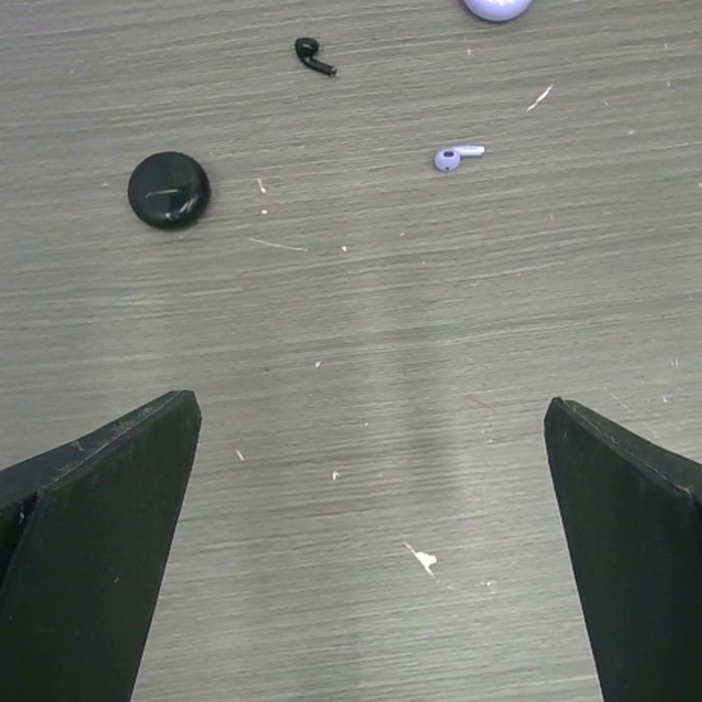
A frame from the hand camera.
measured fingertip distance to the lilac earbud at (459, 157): 10.0 inches
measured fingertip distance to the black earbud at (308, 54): 12.2 inches
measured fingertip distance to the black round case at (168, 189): 10.2 inches
